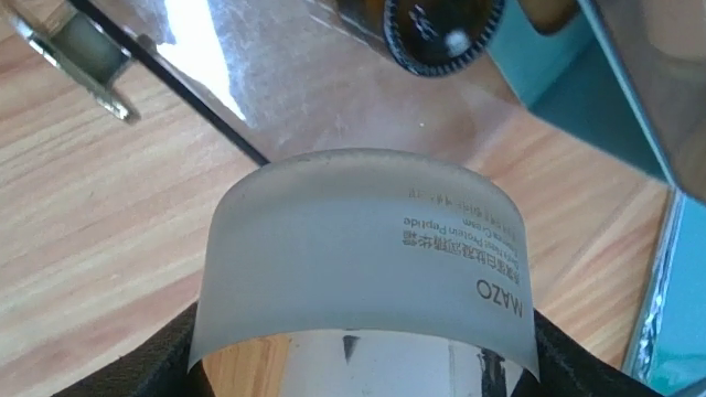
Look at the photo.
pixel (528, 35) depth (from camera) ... 28.6 cm.
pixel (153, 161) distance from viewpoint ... 23.8 cm.
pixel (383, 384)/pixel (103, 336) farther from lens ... Pixel (103, 336).
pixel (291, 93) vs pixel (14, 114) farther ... Pixel (291, 93).
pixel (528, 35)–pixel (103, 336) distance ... 19.9 cm.
